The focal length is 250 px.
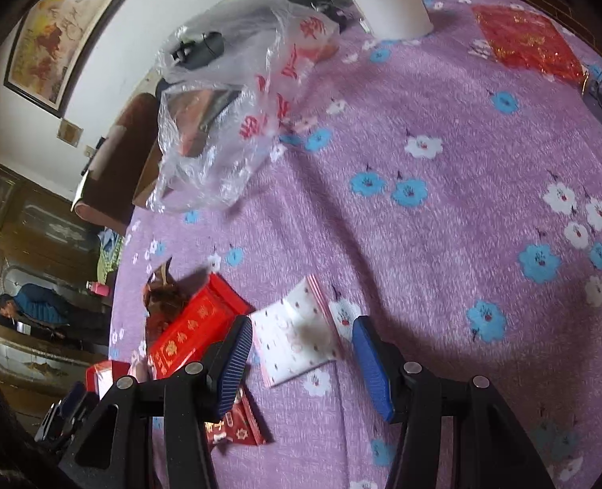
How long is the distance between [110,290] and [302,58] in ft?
5.822

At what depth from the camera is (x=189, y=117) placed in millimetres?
233

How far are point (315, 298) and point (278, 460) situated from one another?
0.118 m

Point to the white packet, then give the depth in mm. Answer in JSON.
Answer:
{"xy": [294, 342], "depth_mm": 143}

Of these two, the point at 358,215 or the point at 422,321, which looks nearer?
the point at 422,321

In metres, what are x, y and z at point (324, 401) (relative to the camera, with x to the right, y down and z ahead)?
(0.014, 0.090, 0.121)

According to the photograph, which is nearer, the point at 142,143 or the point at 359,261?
the point at 359,261

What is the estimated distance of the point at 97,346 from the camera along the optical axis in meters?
1.917

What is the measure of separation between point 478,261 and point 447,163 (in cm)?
6.5

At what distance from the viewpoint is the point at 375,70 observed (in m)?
0.192

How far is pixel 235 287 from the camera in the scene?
19.2cm

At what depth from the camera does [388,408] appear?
0.203 ft

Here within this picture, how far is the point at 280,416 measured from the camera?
0.131 m

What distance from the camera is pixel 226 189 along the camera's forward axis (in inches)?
8.10

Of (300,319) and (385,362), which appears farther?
(300,319)

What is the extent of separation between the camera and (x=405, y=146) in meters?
0.150

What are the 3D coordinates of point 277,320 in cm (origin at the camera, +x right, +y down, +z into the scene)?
(-1.5, 4.9, 15.5)

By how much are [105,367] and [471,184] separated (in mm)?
504
